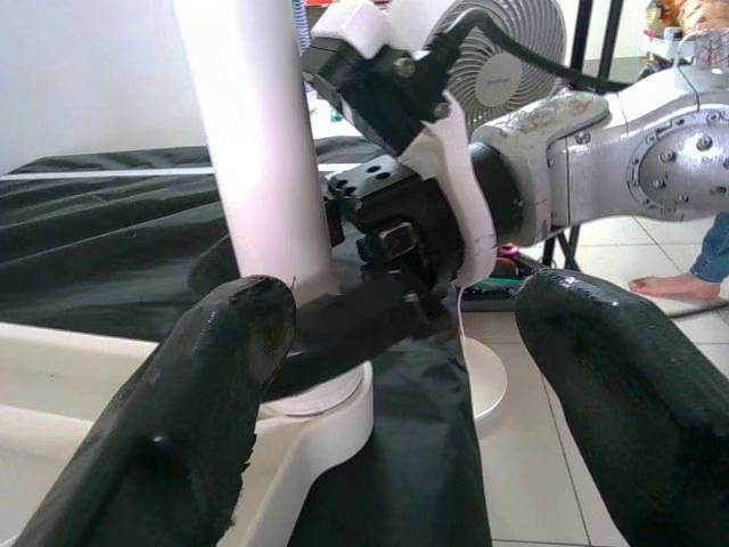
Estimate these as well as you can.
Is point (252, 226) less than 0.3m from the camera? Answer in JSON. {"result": true}
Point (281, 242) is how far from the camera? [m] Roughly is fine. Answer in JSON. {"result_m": 0.16}
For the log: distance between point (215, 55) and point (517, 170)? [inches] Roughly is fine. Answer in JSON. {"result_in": 5}
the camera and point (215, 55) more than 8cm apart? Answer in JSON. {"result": true}
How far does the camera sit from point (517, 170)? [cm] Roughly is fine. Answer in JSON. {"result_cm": 19}
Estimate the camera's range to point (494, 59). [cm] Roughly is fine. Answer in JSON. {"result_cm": 57}
